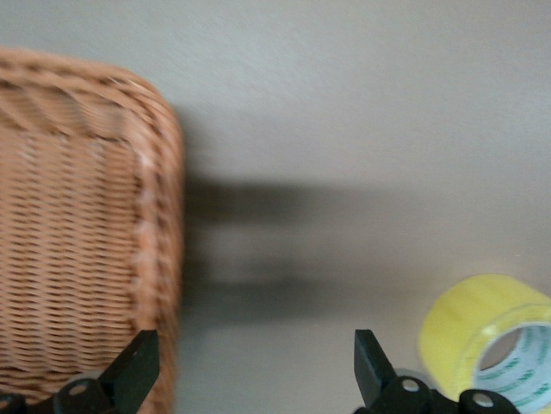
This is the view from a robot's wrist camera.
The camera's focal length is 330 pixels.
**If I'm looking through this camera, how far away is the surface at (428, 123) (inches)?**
9.3 in

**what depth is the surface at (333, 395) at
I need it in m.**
0.279 m

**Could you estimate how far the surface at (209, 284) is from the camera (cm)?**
24.3 cm

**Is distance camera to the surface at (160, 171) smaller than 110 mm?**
no

